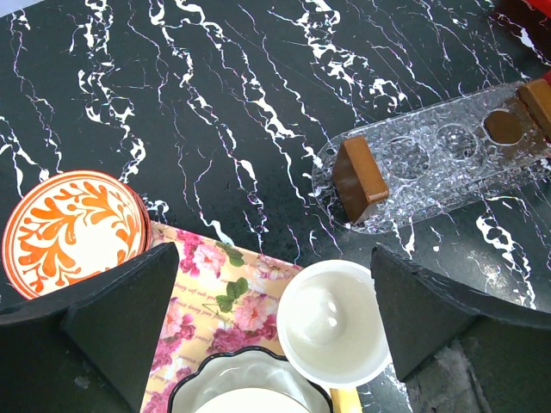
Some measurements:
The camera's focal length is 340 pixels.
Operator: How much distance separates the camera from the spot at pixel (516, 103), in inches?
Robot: I'd say 12 in.
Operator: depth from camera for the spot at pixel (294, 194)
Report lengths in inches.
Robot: 14 in or so.
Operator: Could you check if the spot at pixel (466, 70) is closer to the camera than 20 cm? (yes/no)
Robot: No.
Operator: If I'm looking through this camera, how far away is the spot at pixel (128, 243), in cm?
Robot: Estimated at 31 cm.
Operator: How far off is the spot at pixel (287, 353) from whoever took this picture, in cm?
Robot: The camera is 22 cm from the spot at pixel (287, 353).
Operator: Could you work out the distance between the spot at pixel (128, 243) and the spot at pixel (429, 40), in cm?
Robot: Estimated: 41 cm.
